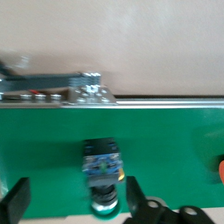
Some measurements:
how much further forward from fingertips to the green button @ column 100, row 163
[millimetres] Around 16 millimetres forward.
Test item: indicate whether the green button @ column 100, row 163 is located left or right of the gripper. Right!
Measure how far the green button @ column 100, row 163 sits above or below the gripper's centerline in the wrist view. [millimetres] Moving 12 millimetres up aligns it.
